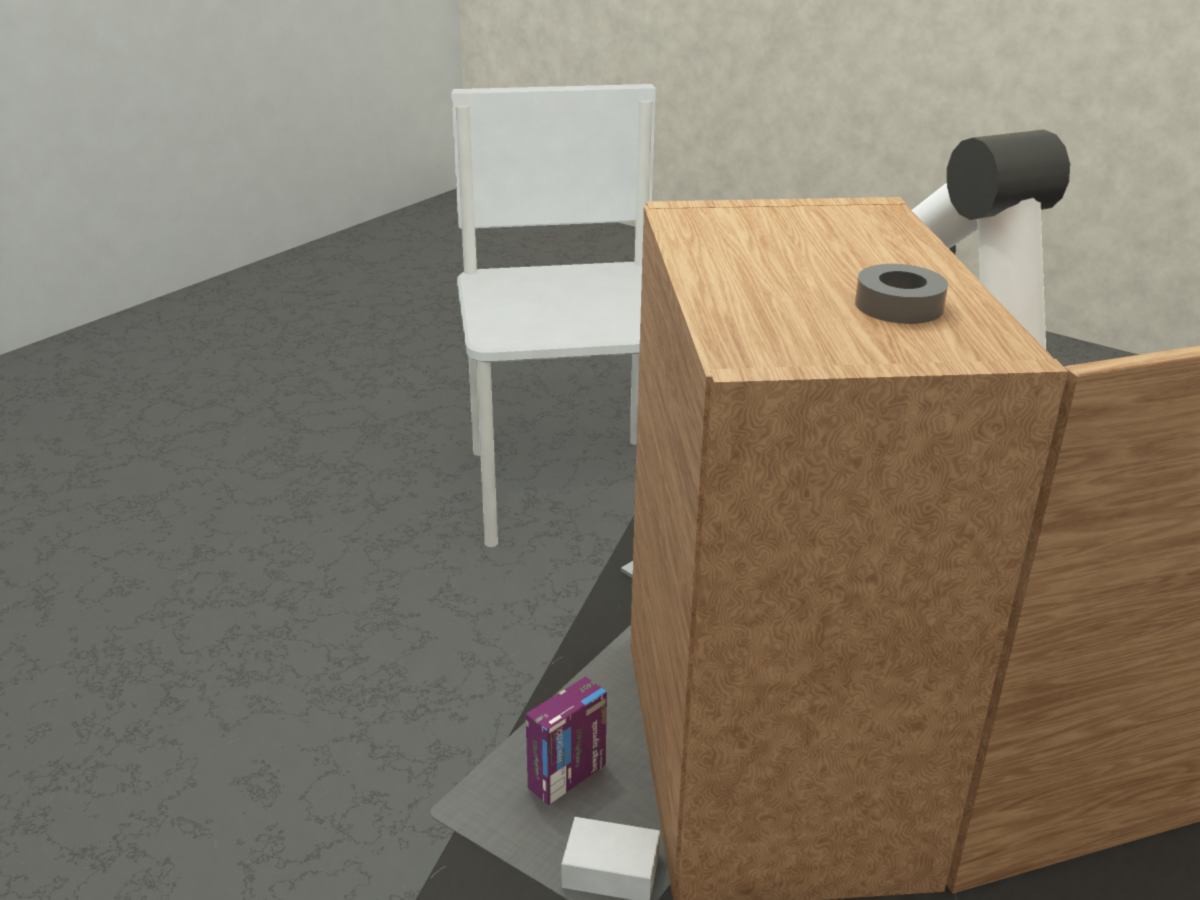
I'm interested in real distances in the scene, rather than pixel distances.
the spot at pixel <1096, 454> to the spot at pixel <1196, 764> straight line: 38.2 cm.
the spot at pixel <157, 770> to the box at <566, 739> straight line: 116.7 cm.
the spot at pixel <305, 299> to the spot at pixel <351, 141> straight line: 74.9 cm.
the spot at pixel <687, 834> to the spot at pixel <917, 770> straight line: 18.0 cm.
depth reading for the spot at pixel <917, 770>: 87.9 cm.
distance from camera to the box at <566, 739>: 100.8 cm.
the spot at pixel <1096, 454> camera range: 74.9 cm.
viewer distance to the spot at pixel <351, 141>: 402.4 cm.
